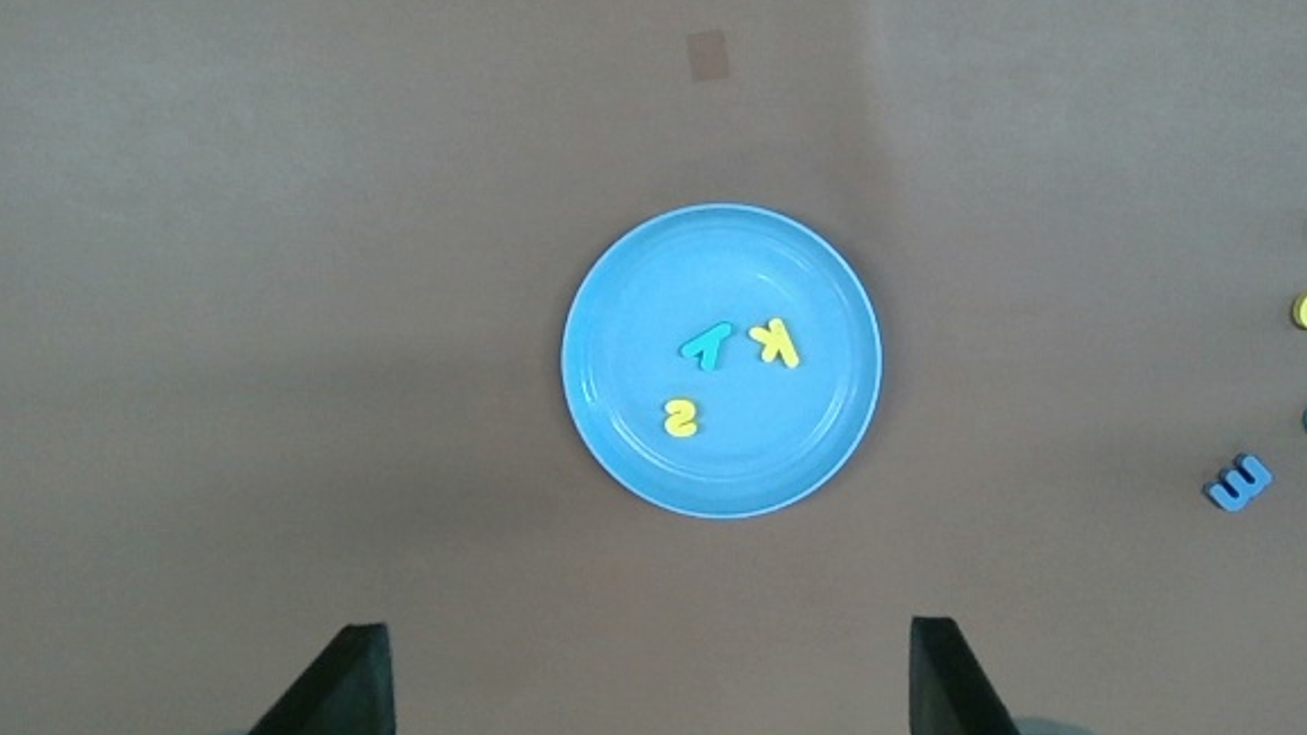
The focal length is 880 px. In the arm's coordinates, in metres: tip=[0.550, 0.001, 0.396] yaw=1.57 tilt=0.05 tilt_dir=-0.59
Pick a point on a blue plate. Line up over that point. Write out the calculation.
Blue plate: pixel (720, 335)
Spot straight below the gripper: (712, 322)
Gap right in the picture ≈ 0.005 m
Gap up in the picture ≈ -0.008 m
Picture right, in the arm's axes = (cos(yaw), sin(yaw)) = (cos(1.57), sin(1.57)) = (0.001, 1.000)
Picture up, in the arm's axes = (-sin(yaw), cos(yaw)) = (-1.000, 0.001)
Move = gap right × picture right + gap up × picture up = 0.005 × (0.001, 1.000) + (-0.008) × (-1.000, 0.001) = (0.008, 0.005) m
Target = tip + move = (0.550, 0.001) + (0.008, 0.005) = (0.558, 0.006) m
Length of the move = √(0.008² + 0.005²) = 0.009 m
Lined up before the move (within 0.02 m)? 0.009 < 0.02, so yes
